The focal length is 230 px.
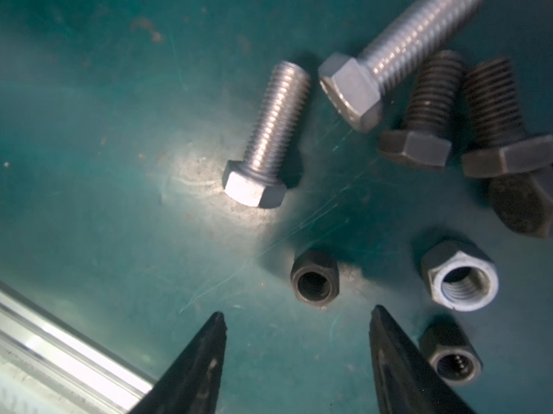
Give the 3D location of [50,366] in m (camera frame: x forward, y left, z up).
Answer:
(0.195, 0.177, -0.117)

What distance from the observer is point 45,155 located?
133 millimetres

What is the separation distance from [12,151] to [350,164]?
186mm

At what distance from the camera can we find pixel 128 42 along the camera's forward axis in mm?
102

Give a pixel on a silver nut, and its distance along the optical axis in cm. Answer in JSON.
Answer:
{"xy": [462, 276], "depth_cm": 9.6}

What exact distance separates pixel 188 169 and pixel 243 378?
12.5 centimetres

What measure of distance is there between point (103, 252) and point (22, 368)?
0.154 m

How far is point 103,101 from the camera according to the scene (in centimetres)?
11.4

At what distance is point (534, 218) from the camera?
0.069 meters

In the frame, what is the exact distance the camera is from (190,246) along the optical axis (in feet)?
0.421

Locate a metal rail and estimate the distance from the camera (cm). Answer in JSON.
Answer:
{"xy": [28, 344], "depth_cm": 19.3}

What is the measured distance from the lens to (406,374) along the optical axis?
6.6 cm

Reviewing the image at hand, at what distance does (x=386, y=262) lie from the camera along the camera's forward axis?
105 millimetres

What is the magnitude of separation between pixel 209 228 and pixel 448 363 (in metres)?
0.127

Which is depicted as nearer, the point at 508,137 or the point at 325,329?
the point at 508,137

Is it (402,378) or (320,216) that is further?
(320,216)

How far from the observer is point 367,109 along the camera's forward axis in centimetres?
6.8

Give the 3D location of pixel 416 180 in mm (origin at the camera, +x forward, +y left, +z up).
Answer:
(91, -57, 10)

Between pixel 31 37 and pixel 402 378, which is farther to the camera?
pixel 31 37
